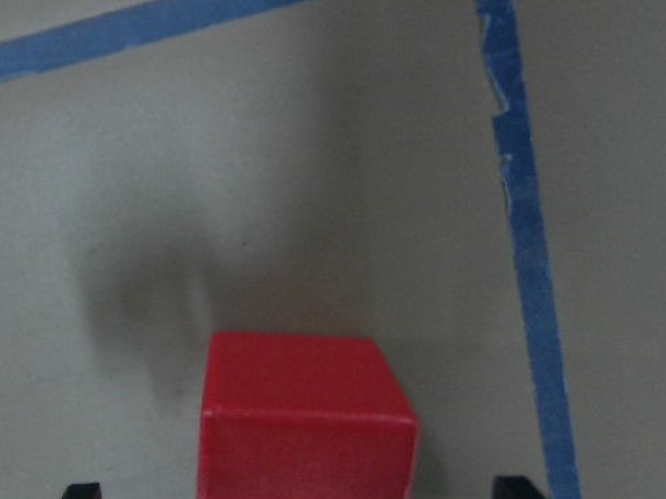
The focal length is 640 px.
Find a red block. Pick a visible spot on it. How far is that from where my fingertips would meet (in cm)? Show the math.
Where the fingertips would meet: at (292, 493), depth ≈ 16.0 cm
Red block: at (308, 430), depth ≈ 13.8 cm
Ahead = object depth - fingertip depth = 13.8 - 16.0 = -2.2 cm
Right of the fingertips ≈ 0.2 cm
Down from the fingertips ≈ -2.2 cm
Distance = √(ahead² + right² + down²) = √((-2.2)² + 0.2² + (-2.2)²) = 3.1 cm
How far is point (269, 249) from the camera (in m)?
0.177
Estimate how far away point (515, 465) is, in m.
0.198
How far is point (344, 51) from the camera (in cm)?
16.2
